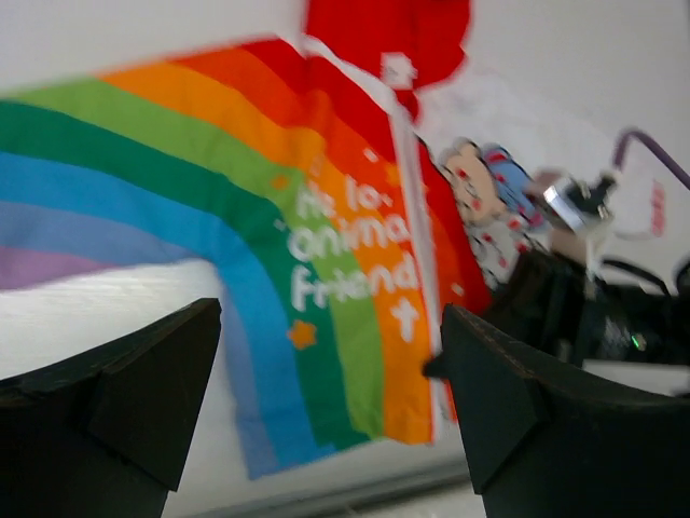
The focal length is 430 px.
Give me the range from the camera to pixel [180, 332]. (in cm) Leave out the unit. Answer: 11.7
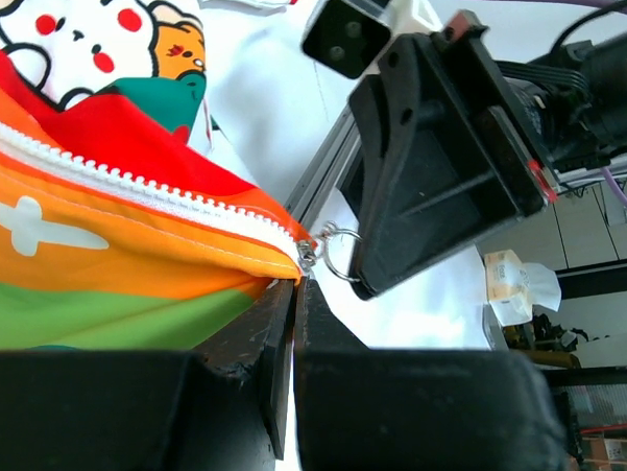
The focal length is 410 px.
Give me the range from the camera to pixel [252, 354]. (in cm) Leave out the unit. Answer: 7.8
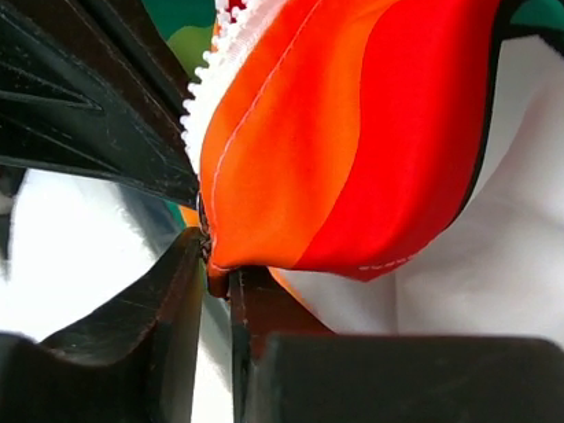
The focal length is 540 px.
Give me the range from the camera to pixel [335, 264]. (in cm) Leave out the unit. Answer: 10.9
